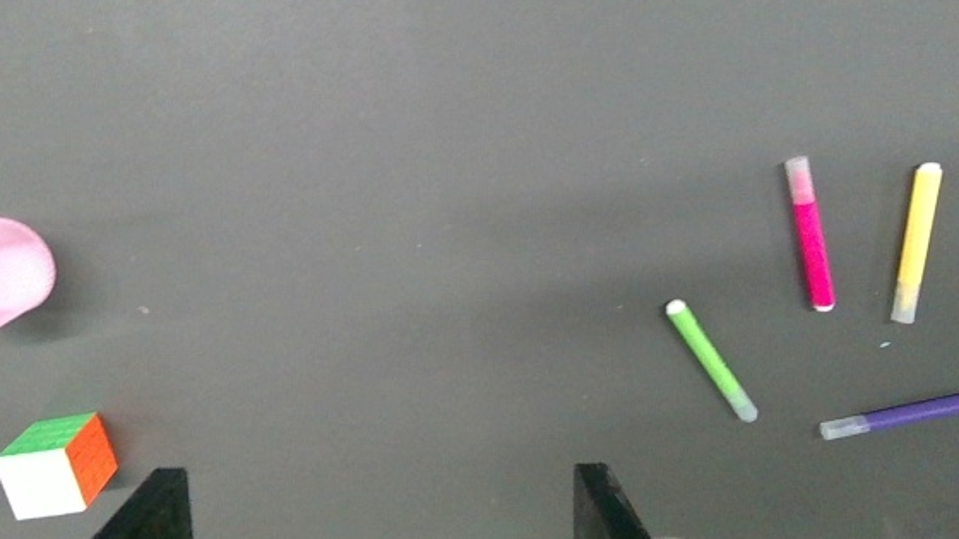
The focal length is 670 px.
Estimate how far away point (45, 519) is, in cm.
62.5
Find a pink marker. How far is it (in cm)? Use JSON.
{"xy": [807, 216], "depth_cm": 52.2}
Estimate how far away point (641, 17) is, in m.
0.487
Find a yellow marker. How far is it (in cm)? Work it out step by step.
Position in the image: (929, 175)
Endpoints: (901, 322), (930, 162)
Size in the image = sqrt((930 - 901)^2 + (322 - 162)^2) = 163 px
Real size: about 13.4 cm
Distance from the camera = focal length * real size / size in the image = 670 * 13.4 / 163 = 55.1 cm
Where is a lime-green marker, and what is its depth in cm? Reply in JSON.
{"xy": [679, 310], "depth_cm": 54.5}
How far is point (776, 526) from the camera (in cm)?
61.9
